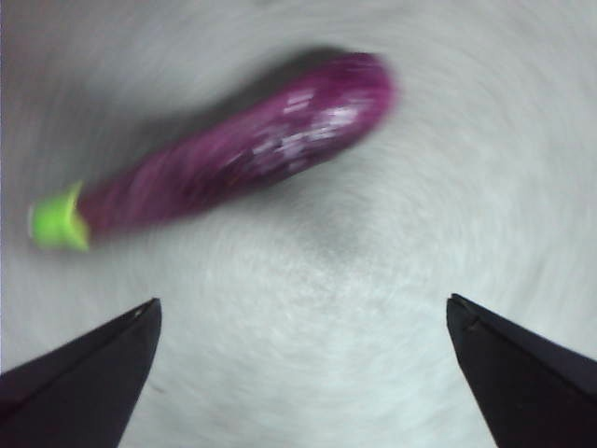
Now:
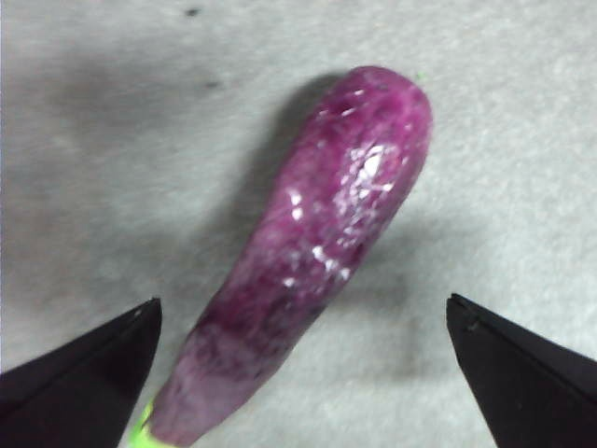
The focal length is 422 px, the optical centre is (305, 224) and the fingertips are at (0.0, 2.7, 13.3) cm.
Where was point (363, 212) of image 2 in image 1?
[328, 134]
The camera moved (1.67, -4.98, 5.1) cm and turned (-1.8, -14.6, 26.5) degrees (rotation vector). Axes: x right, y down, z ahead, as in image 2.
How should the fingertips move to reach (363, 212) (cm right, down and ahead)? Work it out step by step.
Match in image 1: (328, 134)
Lens distortion: small
With the camera's turn undone = (328, 134) rotated by (1.8, 14.6, -26.5) degrees = (388, 91)
Disparity in y = 91 - 212 = -121 px
Pixels from centre = 91 - 224 = -133 px
Depth = (focal length * move down - pixels from centre * move ahead) / disparity = (422 * (-4.98) - (-133) * 5.1) / (-121) = (-2101.56 - (-678.3)) / (-121) = -1423.26 / (-121) = 11.8 cm
Right of the camera = (x - centre x) * depth / focal length = (363 - 305) * 11.8 / 422 = 1.6 cm
Down from the camera = (y - centre y) * depth / focal length = (212 - 224) * 11.8 / 422 = -0.3 cm
From the fingertips = (right, down, depth) - fingertips = (1.6, -0.3, 11.8) - (0.0, 2.7, 13.3) = (1.6, -3.0, -1.5) cm
Between the fingers? no
